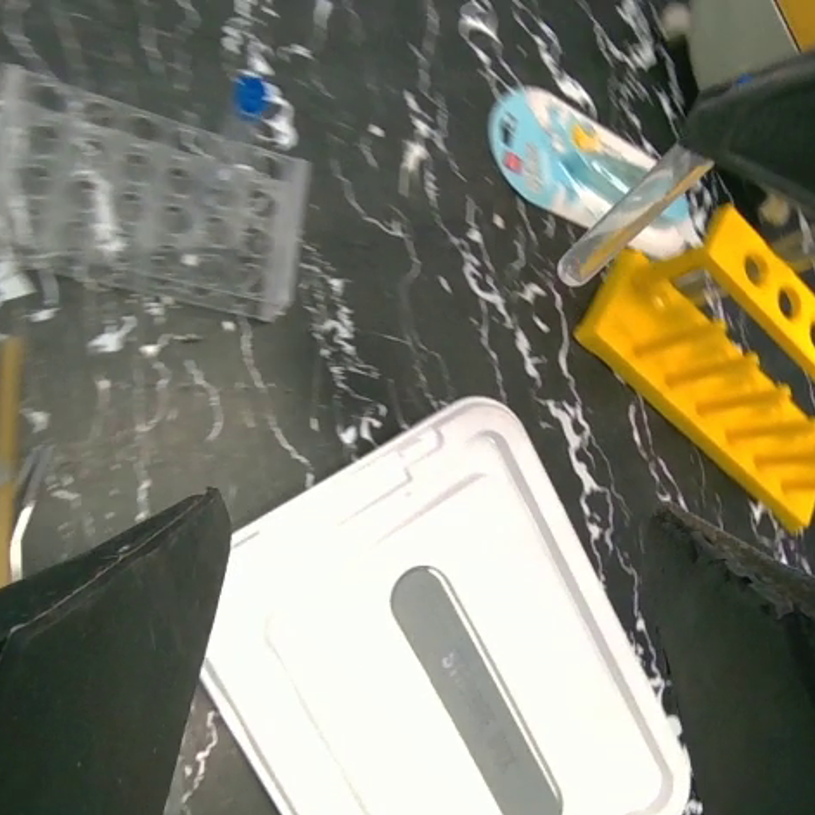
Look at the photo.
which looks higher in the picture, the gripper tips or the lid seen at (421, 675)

the gripper tips

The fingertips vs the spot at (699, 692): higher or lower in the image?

higher

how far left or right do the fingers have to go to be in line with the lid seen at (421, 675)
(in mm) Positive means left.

8

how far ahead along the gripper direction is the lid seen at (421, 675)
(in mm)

64

